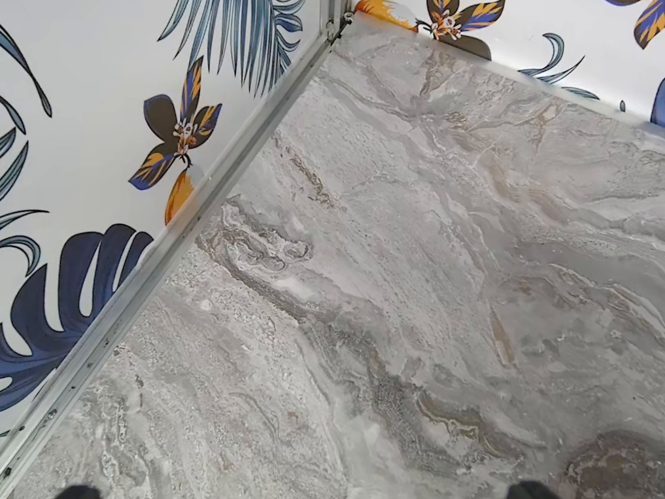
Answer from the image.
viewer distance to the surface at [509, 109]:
511 millimeters
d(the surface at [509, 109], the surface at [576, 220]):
142 millimeters
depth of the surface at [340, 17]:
590 millimeters
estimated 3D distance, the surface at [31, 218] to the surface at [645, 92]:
613 millimeters
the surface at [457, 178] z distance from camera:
468 millimeters
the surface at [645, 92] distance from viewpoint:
511 millimeters
